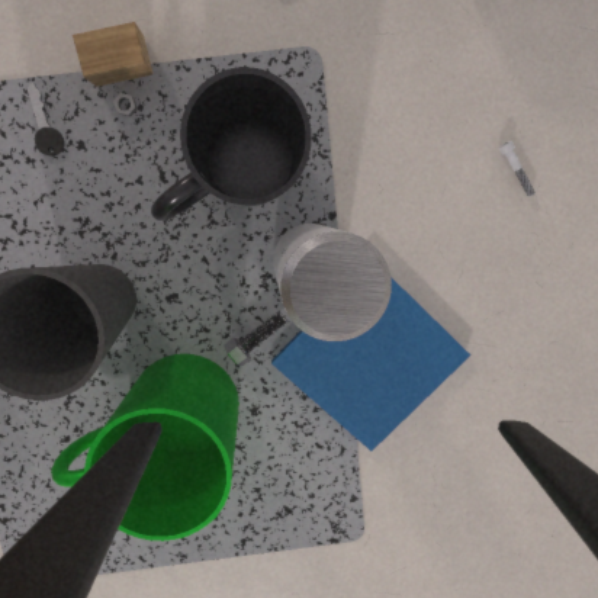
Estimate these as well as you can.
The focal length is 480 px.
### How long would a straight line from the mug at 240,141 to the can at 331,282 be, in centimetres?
around 15.9 centimetres

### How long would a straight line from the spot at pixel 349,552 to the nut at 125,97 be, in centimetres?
around 39.5 centimetres

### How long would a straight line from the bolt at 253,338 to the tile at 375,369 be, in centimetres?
around 9.7 centimetres

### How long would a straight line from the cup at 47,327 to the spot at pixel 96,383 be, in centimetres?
around 7.2 centimetres

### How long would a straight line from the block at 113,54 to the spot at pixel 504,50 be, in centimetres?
around 26.2 centimetres

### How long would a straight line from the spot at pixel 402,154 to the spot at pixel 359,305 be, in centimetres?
around 16.9 centimetres

